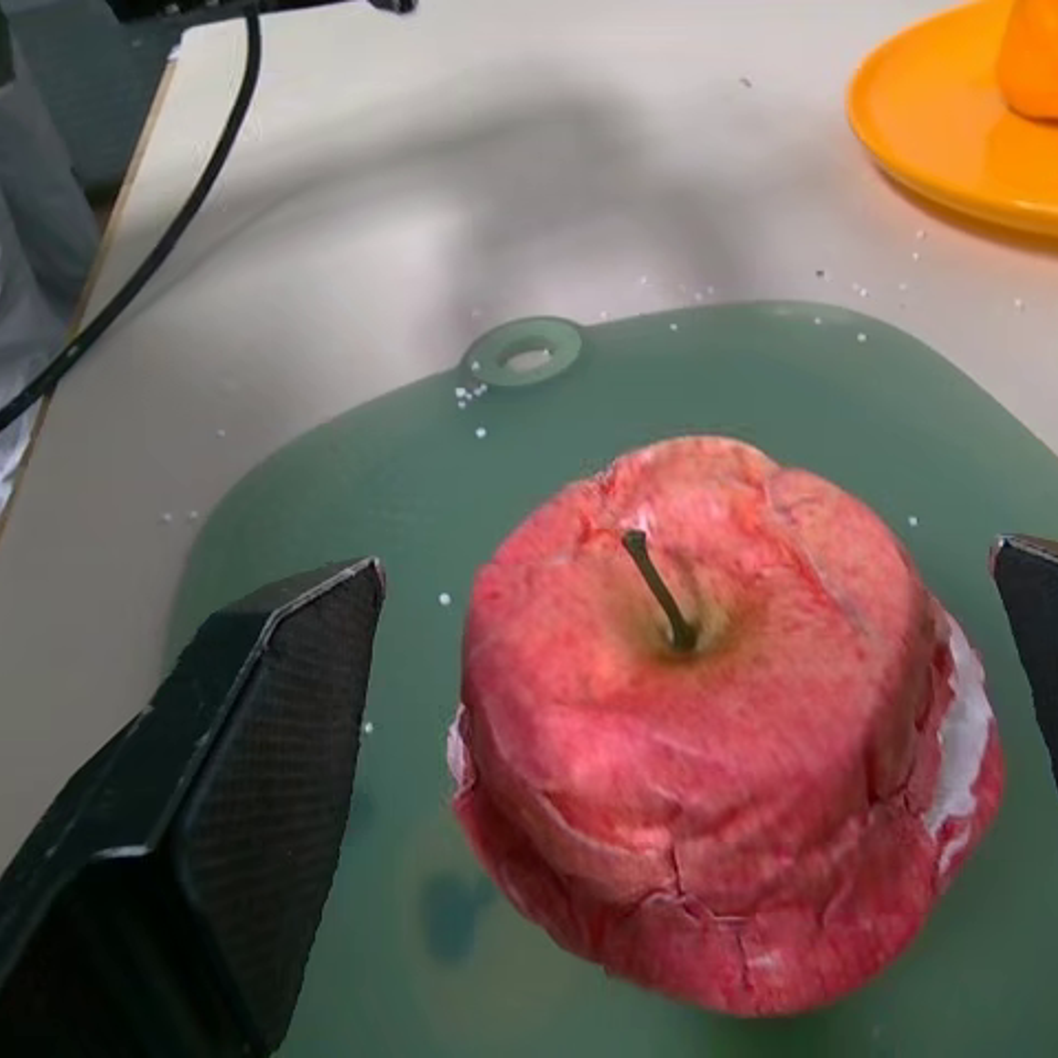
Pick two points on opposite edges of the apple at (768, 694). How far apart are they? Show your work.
Physical span ≈ 6.3 cm
Edge pixels: (505, 892), (920, 581)
Span in pixels = √((920 − 505)² + (892 − 581)²) = 519 px
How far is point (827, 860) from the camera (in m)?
0.092
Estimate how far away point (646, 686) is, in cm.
9.7
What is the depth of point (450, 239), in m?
0.333
